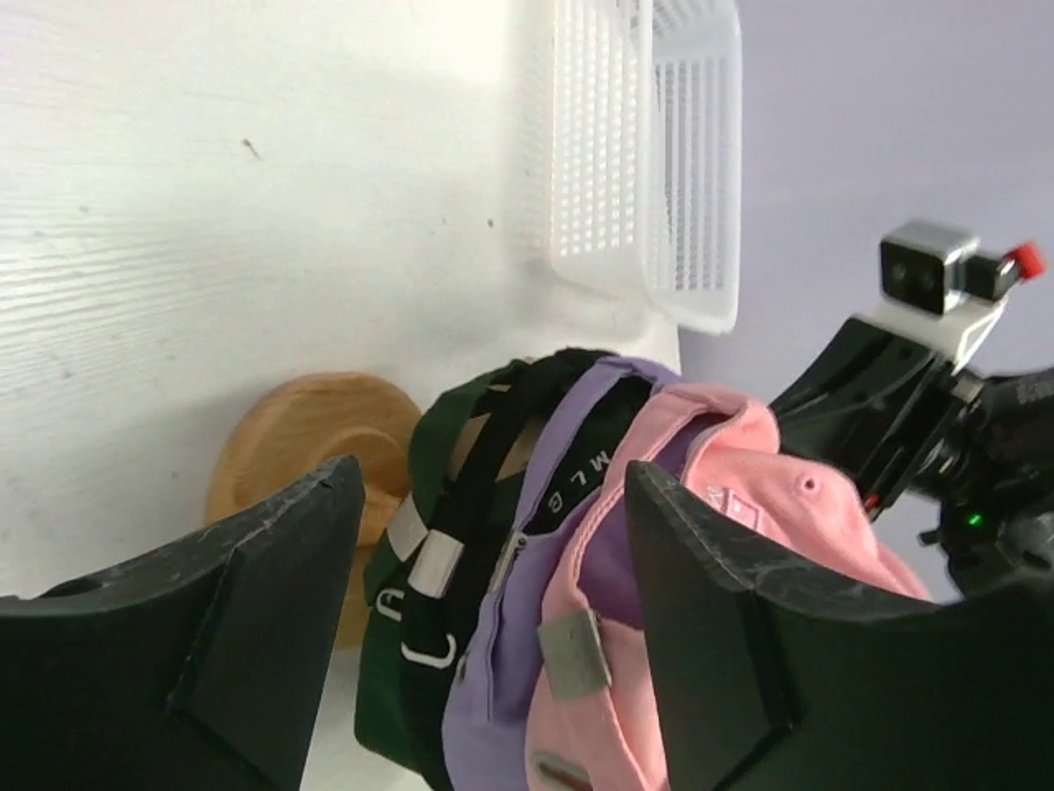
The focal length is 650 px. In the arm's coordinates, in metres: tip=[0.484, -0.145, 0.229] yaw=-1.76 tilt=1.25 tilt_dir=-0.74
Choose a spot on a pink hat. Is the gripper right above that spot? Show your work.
Pink hat: pixel (595, 737)
Where the gripper would land: (79, 458)
Gap right in the image ~ 0.028 m
Gap up in the image ~ -0.067 m
Image right, in the arm's axes = (cos(yaw), sin(yaw)) = (cos(-1.76), sin(-1.76)) = (-0.188, -0.982)
Image up, in the arm's axes = (-sin(yaw), cos(yaw)) = (0.982, -0.188)
Move = gap right * image right + gap up * image up = 0.028 * (-0.188, -0.982) + (-0.067) * (0.982, -0.188) = (-0.071, -0.015) m
New position = tip + move = (0.484, -0.145) + (-0.071, -0.015) = (0.413, -0.160) m
Length of the move = sqrt((-0.071)**2 + (-0.015)**2) = 0.073 m
Lined up (within 0.02 m)? 0.073 >= 0.02, so no
